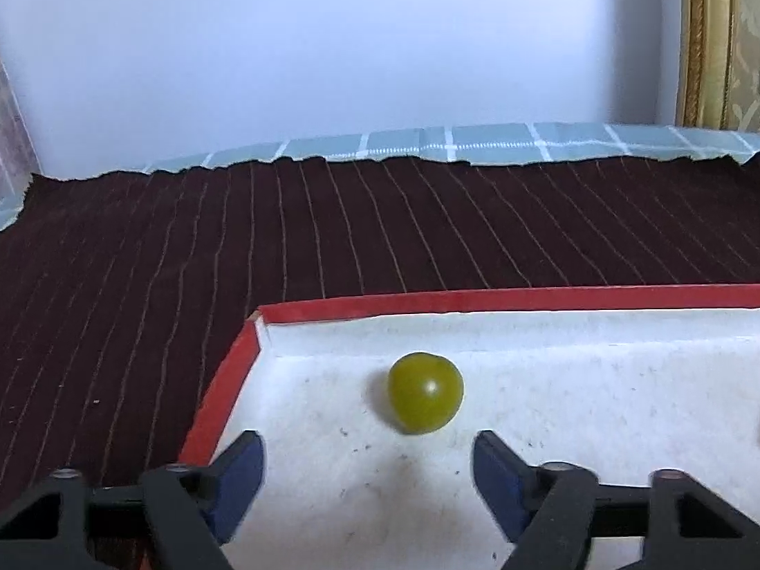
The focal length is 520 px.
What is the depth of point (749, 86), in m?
0.50
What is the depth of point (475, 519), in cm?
18.8
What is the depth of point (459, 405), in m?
0.22
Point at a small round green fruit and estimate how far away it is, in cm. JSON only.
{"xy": [427, 393], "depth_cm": 20.9}
